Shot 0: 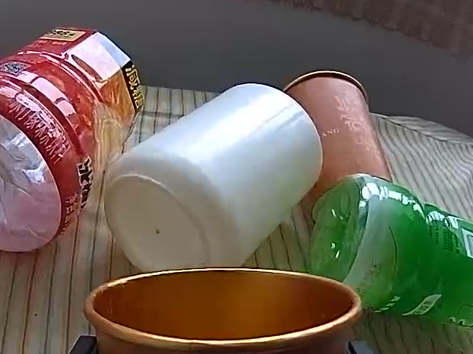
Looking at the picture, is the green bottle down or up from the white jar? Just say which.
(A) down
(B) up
A
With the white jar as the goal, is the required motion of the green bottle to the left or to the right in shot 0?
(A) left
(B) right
A
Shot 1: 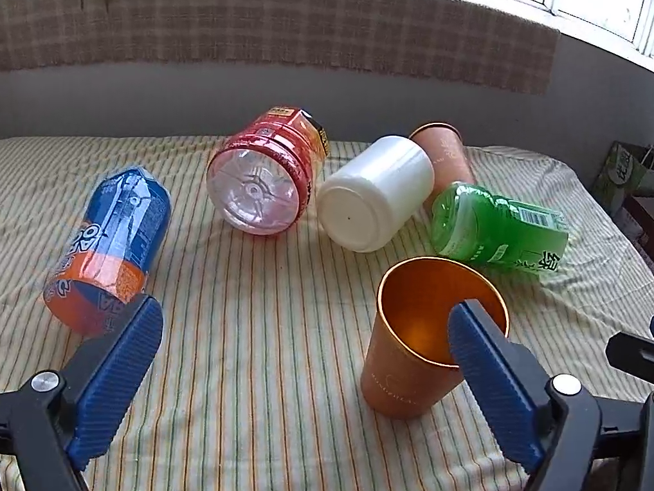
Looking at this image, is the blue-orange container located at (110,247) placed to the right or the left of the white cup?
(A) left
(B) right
A
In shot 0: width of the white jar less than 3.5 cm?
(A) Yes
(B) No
B
